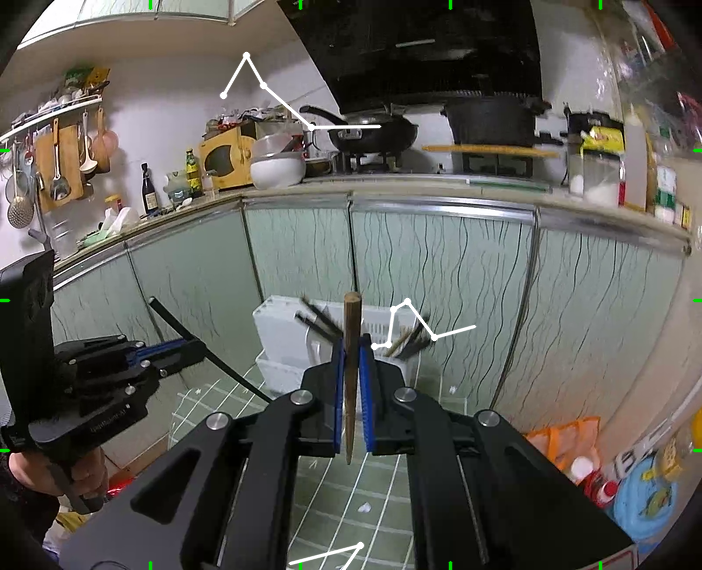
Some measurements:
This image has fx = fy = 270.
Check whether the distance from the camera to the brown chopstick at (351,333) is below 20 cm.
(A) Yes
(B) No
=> (A)
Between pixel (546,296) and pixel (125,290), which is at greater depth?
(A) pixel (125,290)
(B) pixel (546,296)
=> (A)
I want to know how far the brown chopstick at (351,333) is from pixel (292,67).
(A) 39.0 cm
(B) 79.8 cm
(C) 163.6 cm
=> (C)
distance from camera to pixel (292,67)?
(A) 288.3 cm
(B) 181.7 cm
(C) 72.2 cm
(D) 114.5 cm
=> (D)
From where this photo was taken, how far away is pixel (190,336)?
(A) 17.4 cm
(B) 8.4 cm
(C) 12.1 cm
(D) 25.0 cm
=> (A)
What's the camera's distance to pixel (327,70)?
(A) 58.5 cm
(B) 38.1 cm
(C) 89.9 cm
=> (C)
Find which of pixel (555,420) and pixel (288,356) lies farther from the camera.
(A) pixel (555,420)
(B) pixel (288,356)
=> (A)
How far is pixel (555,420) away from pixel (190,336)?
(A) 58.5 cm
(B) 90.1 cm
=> (B)
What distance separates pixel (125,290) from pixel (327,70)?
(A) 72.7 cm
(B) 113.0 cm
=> (B)
